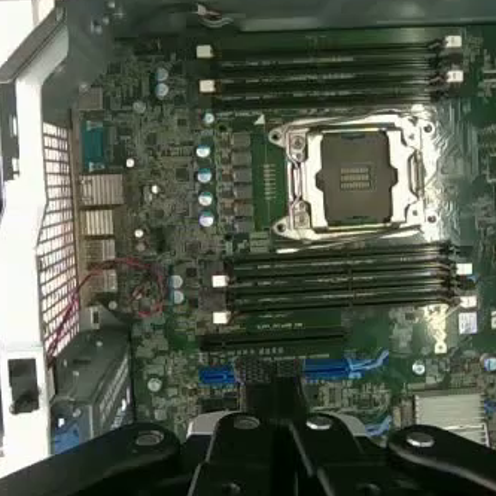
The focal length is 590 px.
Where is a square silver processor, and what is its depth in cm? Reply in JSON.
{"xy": [353, 169], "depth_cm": 35.8}
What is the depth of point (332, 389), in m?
0.36
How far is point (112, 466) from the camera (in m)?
0.09
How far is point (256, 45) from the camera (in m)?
0.35
